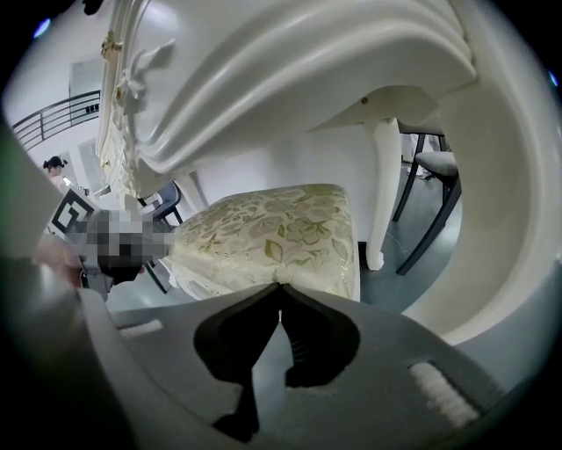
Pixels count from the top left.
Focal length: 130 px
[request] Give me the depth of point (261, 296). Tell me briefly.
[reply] 8.1 centimetres from the camera.
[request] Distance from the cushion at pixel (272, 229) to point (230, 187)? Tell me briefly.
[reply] I get 58.8 centimetres.
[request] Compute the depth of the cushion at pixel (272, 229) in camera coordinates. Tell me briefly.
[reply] Around 13.8 centimetres.
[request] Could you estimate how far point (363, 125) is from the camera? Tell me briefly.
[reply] About 29.6 centimetres from the camera.
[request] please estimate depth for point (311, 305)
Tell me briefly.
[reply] 6.9 centimetres or so.
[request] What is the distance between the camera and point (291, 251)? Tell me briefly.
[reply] Maybe 12.0 centimetres.
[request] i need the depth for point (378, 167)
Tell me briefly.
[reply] 29.4 centimetres, roughly.
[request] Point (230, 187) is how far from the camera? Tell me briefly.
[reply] Its depth is about 63.9 centimetres.
